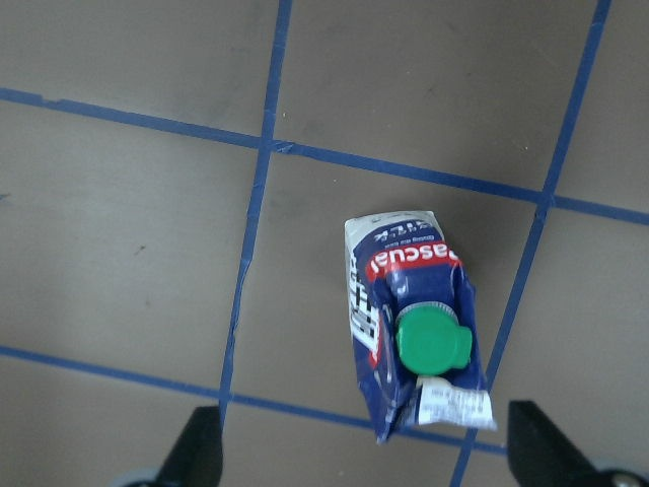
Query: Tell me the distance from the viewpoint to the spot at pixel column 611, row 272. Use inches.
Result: 15.7
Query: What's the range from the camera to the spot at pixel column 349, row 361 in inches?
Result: 17.0
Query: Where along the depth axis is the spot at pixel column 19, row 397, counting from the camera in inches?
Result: 18.1
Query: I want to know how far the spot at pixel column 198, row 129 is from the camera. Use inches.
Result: 15.3
